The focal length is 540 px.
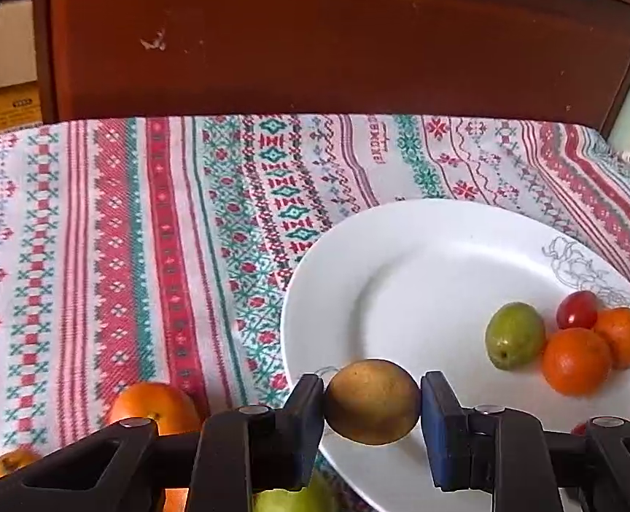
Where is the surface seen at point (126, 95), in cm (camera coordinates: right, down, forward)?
(-11.6, -9.6, 30.7)

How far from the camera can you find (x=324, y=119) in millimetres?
337

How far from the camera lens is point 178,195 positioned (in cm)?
29.4

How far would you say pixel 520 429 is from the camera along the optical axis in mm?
96

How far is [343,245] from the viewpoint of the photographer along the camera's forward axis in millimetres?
266

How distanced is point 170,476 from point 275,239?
0.189 metres

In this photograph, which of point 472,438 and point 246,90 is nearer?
point 472,438

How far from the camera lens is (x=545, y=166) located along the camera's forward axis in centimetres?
38.3

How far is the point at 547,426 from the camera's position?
21.3cm

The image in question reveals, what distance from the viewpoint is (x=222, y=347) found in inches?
9.02

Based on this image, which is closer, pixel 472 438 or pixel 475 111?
pixel 472 438

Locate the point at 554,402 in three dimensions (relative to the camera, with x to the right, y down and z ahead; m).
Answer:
(0.107, 0.067, 0.223)

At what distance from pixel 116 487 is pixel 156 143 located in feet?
0.848

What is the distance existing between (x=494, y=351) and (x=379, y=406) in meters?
0.101

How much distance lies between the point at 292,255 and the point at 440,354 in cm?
8.7

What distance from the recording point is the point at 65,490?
0.233ft

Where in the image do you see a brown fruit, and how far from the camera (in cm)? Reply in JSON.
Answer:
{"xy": [372, 400], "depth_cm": 14.5}

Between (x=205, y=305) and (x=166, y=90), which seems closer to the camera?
(x=205, y=305)
